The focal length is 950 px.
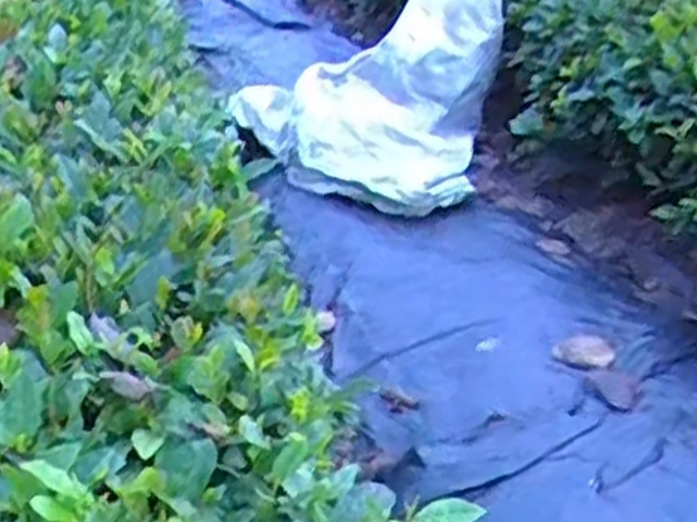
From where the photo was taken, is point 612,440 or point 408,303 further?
point 408,303

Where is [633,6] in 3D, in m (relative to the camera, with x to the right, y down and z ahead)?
(0.487, -0.434, 1.615)

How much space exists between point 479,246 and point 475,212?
0.13m

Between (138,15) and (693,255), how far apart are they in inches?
42.94

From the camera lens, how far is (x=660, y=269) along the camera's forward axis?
1.28 metres

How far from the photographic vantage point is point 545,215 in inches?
62.53

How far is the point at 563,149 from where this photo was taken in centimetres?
156.9

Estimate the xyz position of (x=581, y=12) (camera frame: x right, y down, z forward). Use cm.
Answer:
(43.1, -46.0, 174.9)

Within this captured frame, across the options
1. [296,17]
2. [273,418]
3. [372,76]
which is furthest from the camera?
[296,17]

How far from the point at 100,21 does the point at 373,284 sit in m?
0.70

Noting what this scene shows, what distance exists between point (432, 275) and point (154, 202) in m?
0.52

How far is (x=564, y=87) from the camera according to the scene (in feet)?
5.33

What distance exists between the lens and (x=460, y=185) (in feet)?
5.25

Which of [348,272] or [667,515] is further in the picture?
[348,272]

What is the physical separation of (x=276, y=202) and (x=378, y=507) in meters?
0.95

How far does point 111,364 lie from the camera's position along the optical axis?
0.76 m

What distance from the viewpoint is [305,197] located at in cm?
160.2

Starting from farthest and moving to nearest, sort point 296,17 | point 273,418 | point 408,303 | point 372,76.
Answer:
point 296,17 → point 372,76 → point 408,303 → point 273,418

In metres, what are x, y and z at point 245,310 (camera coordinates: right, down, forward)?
(-0.090, 0.043, 0.828)

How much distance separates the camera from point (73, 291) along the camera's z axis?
2.708ft

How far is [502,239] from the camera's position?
4.816ft

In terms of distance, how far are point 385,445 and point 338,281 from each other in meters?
0.40

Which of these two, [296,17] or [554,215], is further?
[296,17]
